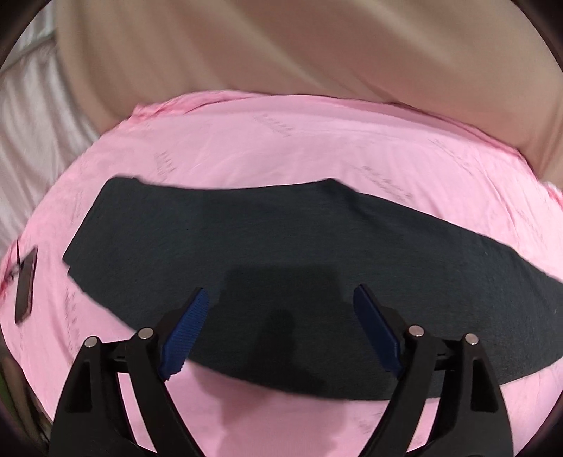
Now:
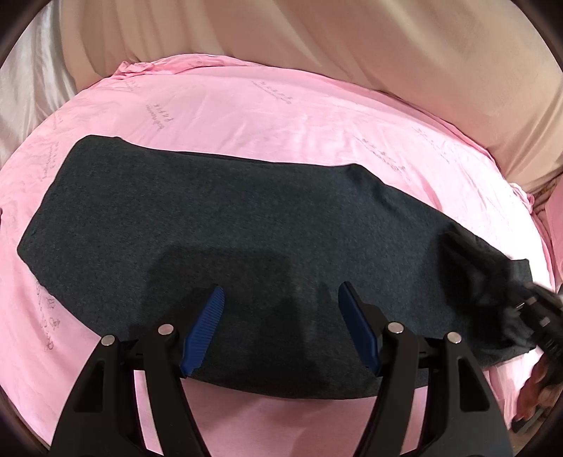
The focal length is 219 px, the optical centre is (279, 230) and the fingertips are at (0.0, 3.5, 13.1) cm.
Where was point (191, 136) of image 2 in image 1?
[190, 184]
